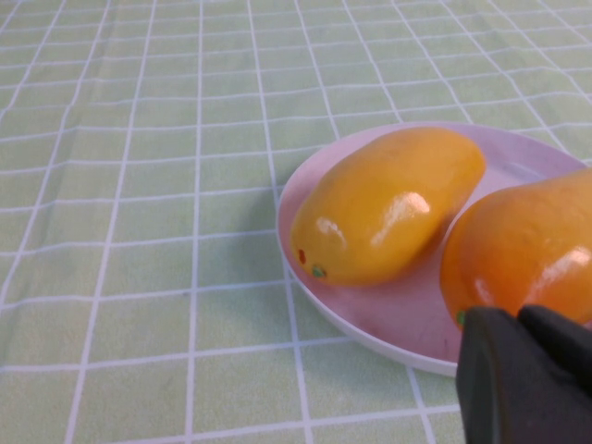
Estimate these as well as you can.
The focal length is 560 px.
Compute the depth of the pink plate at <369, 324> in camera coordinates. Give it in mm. 264 millimeters
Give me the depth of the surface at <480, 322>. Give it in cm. 10.3 centimeters
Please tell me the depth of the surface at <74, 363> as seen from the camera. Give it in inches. 10.0 inches
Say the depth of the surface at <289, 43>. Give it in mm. 498 millimeters
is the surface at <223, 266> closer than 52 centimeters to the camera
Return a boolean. true
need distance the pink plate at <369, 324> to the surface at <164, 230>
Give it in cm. 13.0 centimeters
